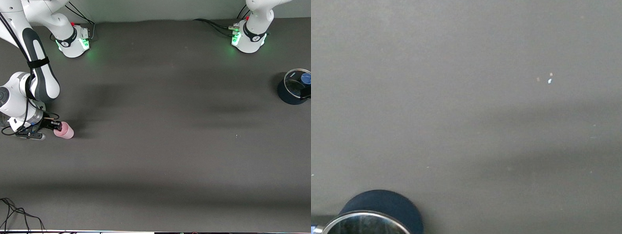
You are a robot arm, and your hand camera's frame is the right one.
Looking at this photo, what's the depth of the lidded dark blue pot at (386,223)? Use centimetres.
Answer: The depth is 48.2 cm.
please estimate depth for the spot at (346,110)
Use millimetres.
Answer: I'd say 514 mm.
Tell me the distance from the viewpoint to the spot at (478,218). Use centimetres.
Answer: Approximately 55.9 cm.
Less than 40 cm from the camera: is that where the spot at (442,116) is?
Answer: no
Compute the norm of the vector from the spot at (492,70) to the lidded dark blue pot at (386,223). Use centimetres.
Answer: approx 30.1 cm
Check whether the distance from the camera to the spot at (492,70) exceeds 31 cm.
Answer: yes
